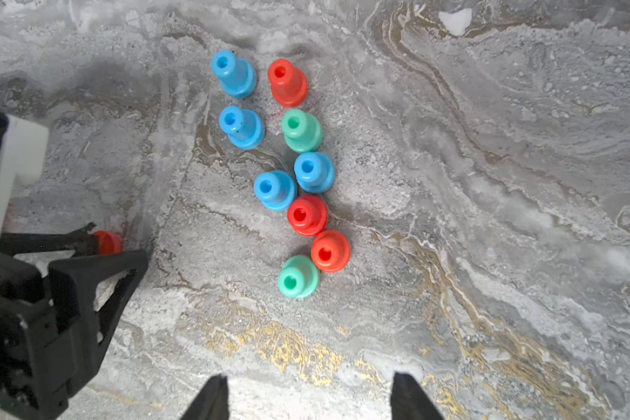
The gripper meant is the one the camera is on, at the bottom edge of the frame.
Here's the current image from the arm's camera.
How much approach distance remains between the fingertips and the red cap at pixel (287,79)? A rough figure will do. -> 18 centimeters
The gripper must shift which way to line up with the red cap at pixel (287,79), left or right? -> left
